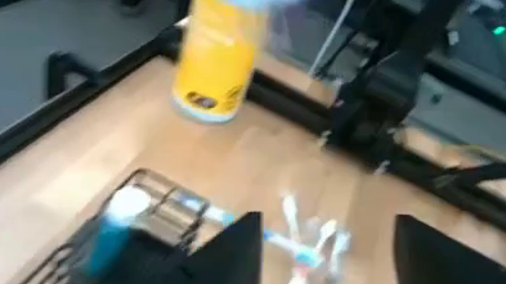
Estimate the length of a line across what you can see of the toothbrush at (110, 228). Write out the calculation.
Real size ≈ 2.4 cm
Opposite edges: (99, 221), (126, 238)
Size in pixels = √((126 - 99)² + (238 - 221)²) = 32 px
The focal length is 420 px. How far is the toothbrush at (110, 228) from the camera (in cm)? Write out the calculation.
Distance = focal length · real size / size in pixels = 420 · 2.4 / 32 = 31.5 cm
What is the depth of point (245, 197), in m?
0.543
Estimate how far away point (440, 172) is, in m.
0.696
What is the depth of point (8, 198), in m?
0.419
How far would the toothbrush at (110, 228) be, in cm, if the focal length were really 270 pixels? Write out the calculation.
Distance = focal length · real size / size in pixels = 270 · 2.4 / 32 = 20.2 cm
